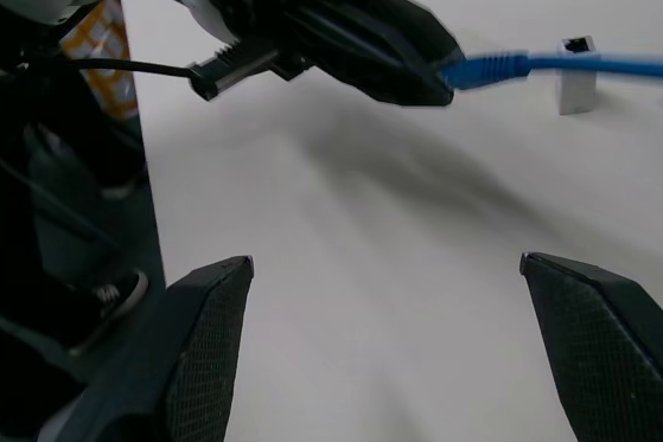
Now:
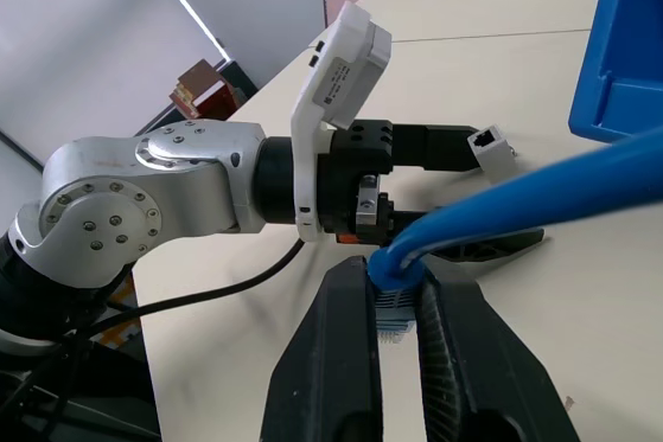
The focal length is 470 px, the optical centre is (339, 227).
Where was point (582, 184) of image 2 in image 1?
on the gripper
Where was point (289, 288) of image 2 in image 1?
[310, 134]
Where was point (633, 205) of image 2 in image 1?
on the gripper
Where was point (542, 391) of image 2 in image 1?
on the gripper
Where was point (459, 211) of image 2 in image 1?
on the gripper
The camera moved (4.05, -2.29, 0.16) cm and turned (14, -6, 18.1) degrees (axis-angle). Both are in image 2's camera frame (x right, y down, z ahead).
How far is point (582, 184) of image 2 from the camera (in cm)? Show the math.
In image 1: it moves with the camera, so can't triangulate
Estimated depth ≈ 4.9 cm
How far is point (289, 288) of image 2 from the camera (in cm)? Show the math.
In image 1: (310, 134)
Lens distortion: small
Corrected for the turn = (310, 134) rotated by (-14, 6, -18.1) degrees = (350, 254)
Shift in x = 350 - 289 = 61 px
Pixels from centre = 350 - 339 = 11 px
Depth = (focal length × move right - pixels from centre × move ahead) / shift = (470 × 4.05 - 11 × 0.16) / 61 = (1903.5 - 1.76) / 61 = 1901.74 / 61 = 31.2 cm
